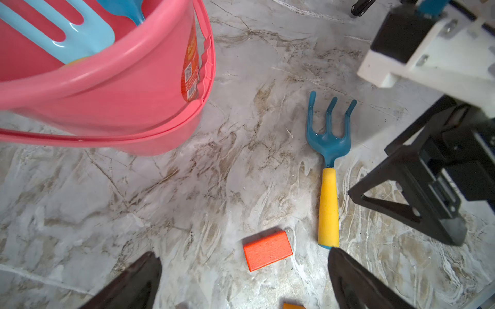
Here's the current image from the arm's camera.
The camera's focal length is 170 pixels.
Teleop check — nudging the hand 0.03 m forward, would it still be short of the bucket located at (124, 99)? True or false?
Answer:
true
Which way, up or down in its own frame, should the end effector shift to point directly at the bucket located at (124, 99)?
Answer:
up
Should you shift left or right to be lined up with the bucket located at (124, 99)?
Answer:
left
